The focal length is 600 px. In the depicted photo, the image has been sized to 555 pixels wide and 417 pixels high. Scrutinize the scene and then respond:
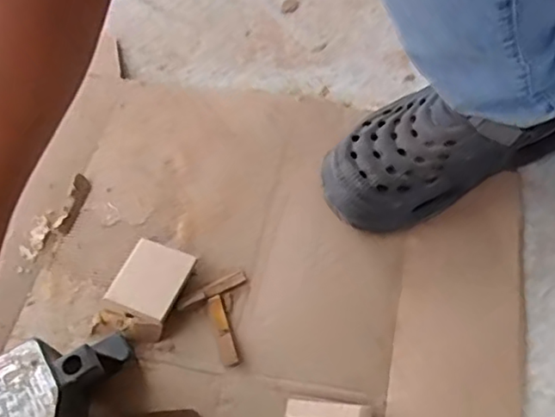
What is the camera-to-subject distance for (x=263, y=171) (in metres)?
0.650

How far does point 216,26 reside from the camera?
793 millimetres

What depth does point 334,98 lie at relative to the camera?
27.90 inches

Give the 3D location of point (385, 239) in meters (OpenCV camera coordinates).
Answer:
(0.106, 0.030, 0.588)

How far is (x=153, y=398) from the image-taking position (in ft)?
1.738

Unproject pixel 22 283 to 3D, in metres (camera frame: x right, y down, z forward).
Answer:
(-0.251, 0.074, 0.603)

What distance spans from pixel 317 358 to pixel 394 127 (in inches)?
9.24

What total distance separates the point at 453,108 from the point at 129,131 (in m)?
0.363

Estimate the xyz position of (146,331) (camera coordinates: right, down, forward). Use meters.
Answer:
(-0.120, 0.112, 0.556)

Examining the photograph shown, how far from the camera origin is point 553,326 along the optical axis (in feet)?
1.744

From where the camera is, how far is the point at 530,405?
0.492m

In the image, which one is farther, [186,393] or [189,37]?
[189,37]

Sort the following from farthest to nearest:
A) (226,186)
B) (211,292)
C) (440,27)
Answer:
(226,186) → (211,292) → (440,27)

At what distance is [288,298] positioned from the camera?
0.568 m

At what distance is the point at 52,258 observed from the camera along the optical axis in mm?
614

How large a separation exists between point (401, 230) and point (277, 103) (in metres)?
0.222

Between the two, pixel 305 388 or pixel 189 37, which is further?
pixel 189 37

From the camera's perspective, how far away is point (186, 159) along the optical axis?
0.664 m

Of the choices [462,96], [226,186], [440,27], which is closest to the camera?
[440,27]

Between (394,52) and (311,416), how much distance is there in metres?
0.452

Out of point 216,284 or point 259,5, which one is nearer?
point 216,284

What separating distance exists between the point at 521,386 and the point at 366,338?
5.40 inches

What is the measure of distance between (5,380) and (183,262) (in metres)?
0.181
